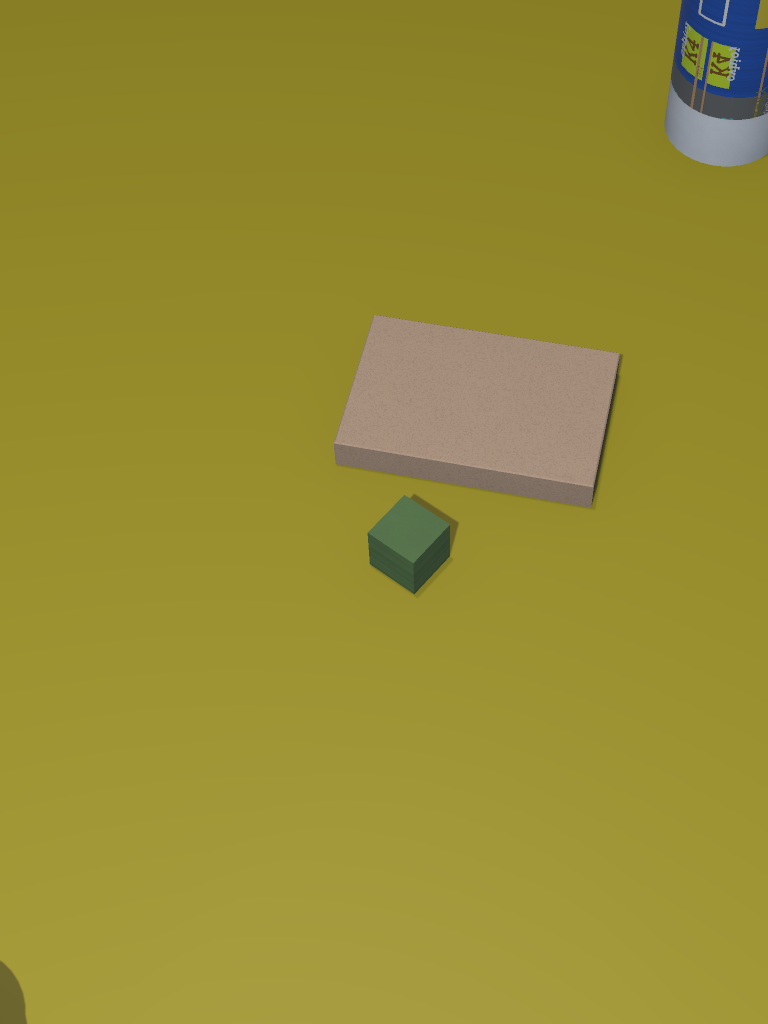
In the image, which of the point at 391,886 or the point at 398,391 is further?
the point at 398,391

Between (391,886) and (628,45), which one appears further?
(628,45)

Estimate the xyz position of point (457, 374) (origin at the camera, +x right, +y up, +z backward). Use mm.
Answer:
(43, 80, -955)

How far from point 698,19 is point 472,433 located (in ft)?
0.977

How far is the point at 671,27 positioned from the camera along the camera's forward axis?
1153 millimetres

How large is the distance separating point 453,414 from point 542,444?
5.4cm

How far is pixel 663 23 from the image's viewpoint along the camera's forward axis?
3.792ft

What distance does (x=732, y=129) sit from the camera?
1048mm

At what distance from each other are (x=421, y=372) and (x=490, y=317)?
3.02 inches

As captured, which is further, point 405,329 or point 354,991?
point 405,329

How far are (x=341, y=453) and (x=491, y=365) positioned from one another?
104mm

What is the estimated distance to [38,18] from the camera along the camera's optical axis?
1180 millimetres

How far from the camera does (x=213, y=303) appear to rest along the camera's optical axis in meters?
1.021

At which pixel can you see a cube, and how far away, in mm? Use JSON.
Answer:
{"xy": [409, 544], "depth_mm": 878}

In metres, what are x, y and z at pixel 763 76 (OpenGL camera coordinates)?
(0.234, 0.269, -1.014)

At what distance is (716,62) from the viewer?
3.310 feet

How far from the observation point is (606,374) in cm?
95.2

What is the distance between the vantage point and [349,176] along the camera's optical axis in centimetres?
108.0
